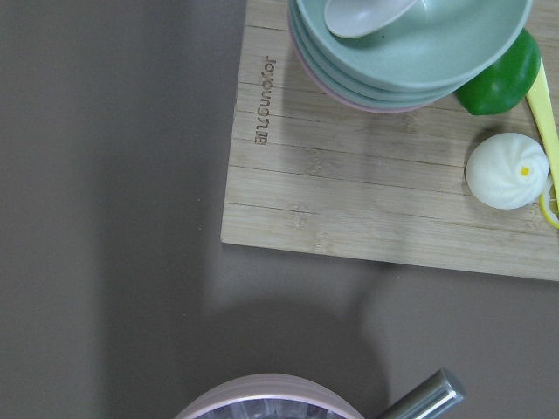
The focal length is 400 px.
Of pixel (504, 64) and pixel (339, 331), the one nearer the lens is pixel (504, 64).
Relative to the camera, pixel (455, 301) sits at a depth of 35.6 cm.
Taking depth into account, pixel (523, 191) and pixel (339, 331) are 18.6 cm apart.
